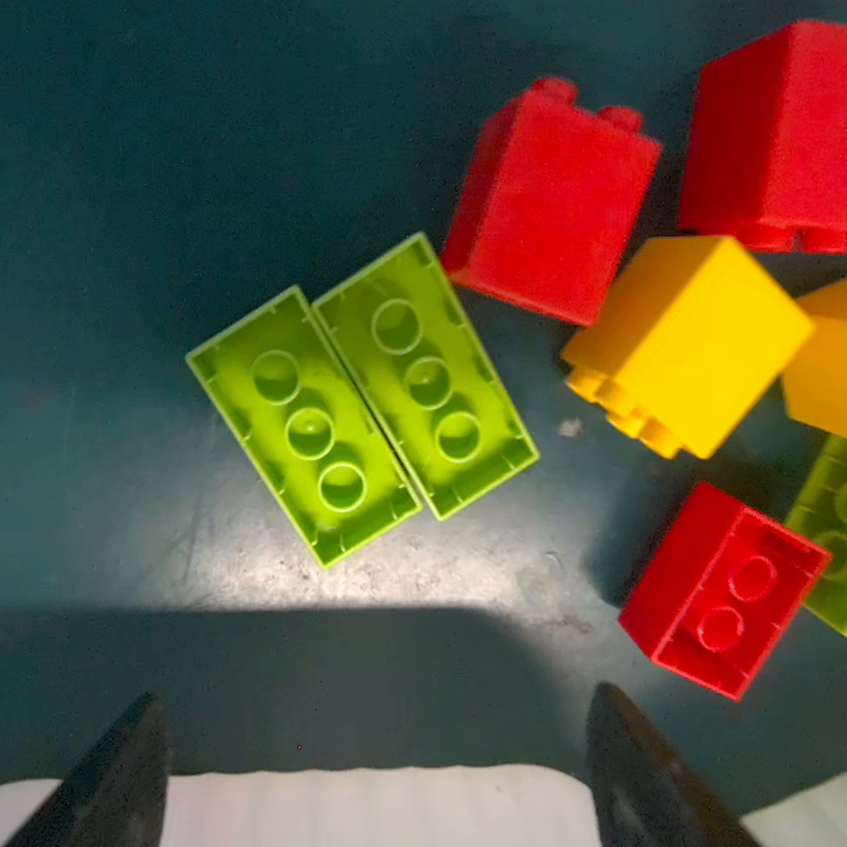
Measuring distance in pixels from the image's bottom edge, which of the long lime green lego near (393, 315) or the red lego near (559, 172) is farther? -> the red lego
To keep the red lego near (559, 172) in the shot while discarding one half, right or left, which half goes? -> left
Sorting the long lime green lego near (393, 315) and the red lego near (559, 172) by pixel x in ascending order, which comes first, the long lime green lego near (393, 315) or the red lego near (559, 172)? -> the long lime green lego
